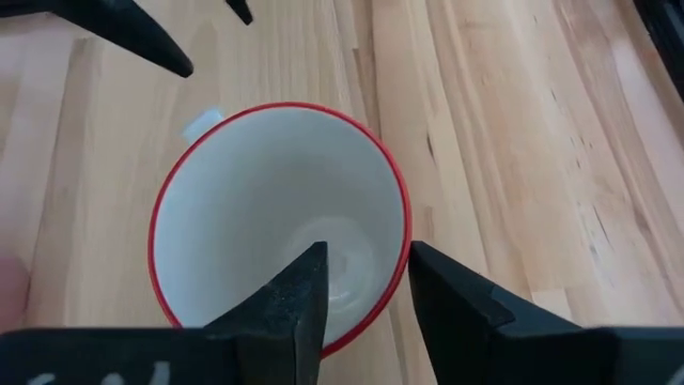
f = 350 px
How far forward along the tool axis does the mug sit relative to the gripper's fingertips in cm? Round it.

4 cm

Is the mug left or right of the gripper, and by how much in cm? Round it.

Left: 4 cm

